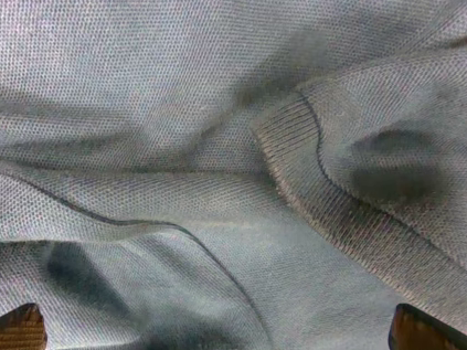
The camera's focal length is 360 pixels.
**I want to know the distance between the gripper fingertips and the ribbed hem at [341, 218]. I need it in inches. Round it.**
It measures 2 inches.

